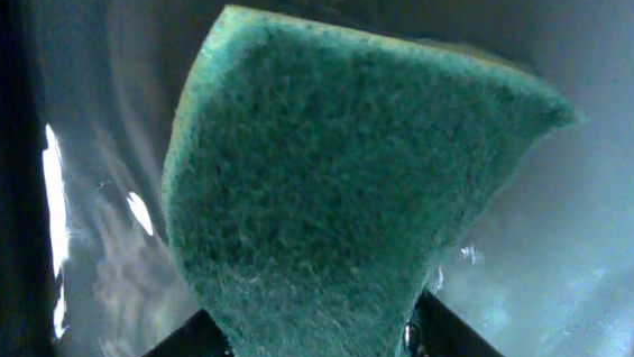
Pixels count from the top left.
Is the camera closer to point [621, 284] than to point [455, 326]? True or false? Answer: False.
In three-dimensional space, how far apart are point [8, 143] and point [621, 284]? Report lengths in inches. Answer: 6.3
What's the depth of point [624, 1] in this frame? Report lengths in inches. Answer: 2.9
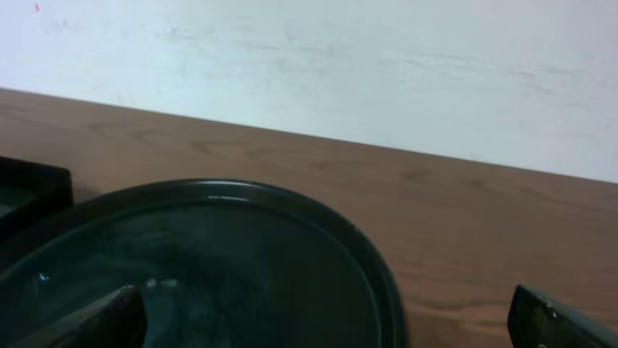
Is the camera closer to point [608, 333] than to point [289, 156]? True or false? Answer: True.
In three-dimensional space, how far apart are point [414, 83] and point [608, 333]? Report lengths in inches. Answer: 20.6
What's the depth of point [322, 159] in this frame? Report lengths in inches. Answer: 22.0
